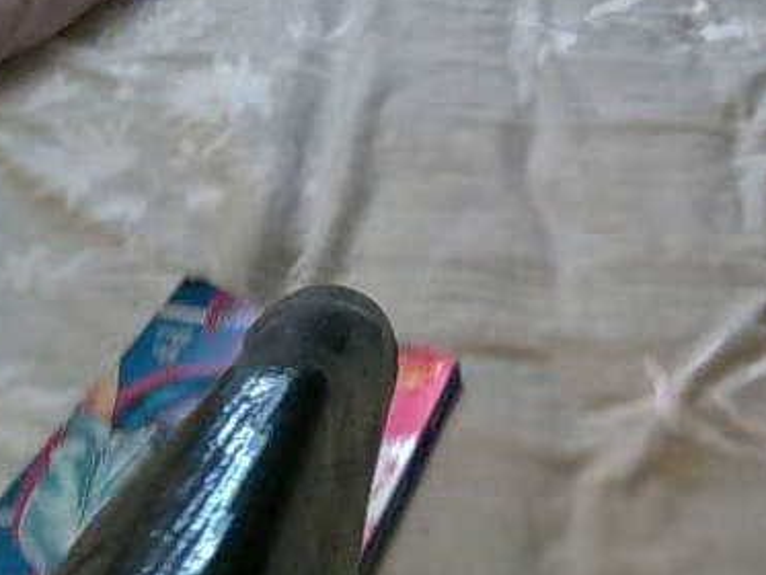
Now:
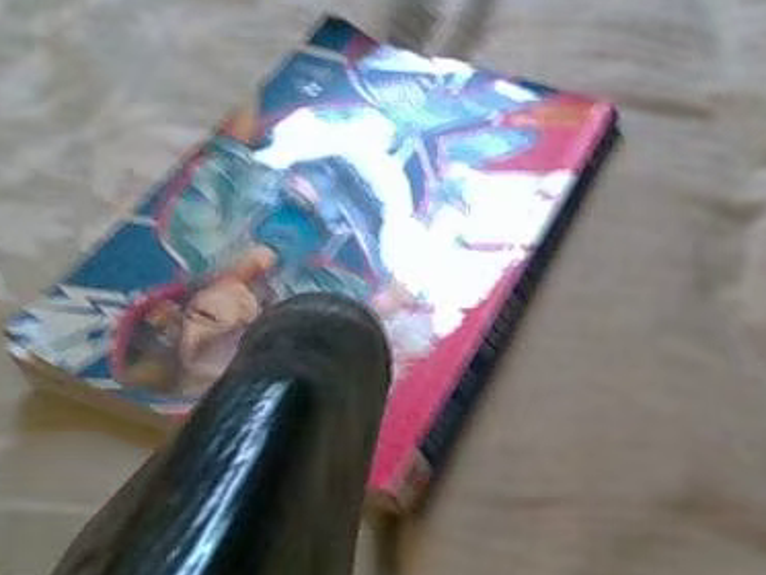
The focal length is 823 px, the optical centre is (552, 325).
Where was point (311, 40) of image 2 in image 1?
[171, 299]
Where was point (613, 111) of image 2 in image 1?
[455, 367]
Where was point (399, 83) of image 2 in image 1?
hidden
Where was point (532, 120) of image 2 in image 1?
hidden
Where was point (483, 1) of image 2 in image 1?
[342, 235]
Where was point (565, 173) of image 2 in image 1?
[410, 438]
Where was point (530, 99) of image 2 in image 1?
hidden
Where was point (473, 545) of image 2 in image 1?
out of view
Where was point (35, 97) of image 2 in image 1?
out of view
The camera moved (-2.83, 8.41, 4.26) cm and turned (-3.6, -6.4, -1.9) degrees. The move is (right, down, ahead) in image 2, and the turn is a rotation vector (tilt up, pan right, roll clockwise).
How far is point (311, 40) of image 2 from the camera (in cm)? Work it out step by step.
Match in image 1: (171, 299)
Lens distortion: small
Without the rotation = (171, 299) rotated by (3.6, 6.4, 1.9) degrees = (278, 239)
Parallax in y = 239 - 40 = 199 px
Pixels from centre = 239 - 325 = -86 px
Depth = (focal length * move down - pixels from centre * move ahead) / parallax = (823 * 8.41 - (-86) * 4.26) / 199 = (6921.43 - (-366.36)) / 199 = 7287.79 / 199 = 36.6 cm
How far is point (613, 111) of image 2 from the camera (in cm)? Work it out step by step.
Match in image 1: (455, 367)
Lens distortion: small
Without the rotation = (455, 367) rotated by (3.6, 6.4, 1.9) degrees = (547, 313)
Parallax in y = 313 - 111 = 202 px
Pixels from centre = 313 - 325 = -12 px
Depth = (focal length * move down - pixels from centre * move ahead) / parallax = (823 * 8.41 - (-12) * 4.26) / 202 = (6921.43 - (-51.12)) / 202 = 6972.55 / 202 = 34.5 cm
